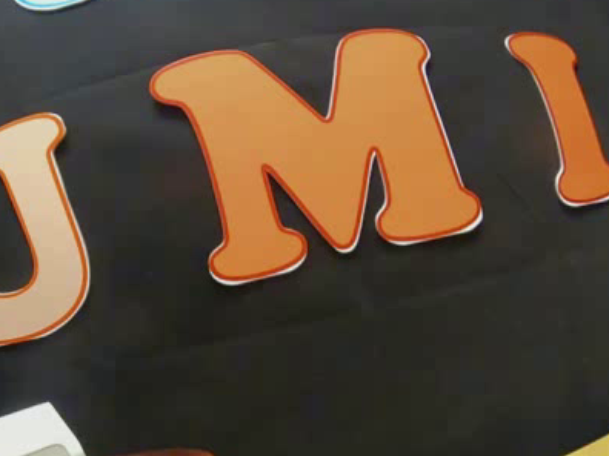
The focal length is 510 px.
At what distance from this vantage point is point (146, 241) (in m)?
0.57

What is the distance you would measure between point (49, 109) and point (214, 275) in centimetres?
31.3

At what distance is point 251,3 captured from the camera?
595 mm

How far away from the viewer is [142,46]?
567 millimetres

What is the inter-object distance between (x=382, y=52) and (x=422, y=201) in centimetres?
22.3

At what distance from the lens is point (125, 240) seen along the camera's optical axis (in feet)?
1.86

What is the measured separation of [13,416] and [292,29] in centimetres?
59.6

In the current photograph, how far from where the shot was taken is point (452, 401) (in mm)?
658

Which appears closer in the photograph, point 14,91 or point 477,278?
point 14,91

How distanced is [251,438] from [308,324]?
19.2cm

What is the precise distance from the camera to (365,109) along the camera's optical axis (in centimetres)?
61.6

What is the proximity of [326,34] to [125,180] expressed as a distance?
348mm

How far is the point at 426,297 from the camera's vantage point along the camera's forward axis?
641 millimetres

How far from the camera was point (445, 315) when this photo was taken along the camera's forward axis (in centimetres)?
64.9

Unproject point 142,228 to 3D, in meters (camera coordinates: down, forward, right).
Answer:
(-0.002, 0.569, -0.193)

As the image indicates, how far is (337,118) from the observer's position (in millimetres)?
608

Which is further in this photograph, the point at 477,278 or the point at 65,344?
the point at 477,278

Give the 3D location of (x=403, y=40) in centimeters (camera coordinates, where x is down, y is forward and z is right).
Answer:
(-29.2, 62.8, 16.2)

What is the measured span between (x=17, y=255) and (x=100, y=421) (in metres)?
0.28

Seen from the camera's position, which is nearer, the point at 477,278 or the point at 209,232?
the point at 209,232

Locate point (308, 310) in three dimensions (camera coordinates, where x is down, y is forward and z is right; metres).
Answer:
(0.115, 0.610, 0.006)
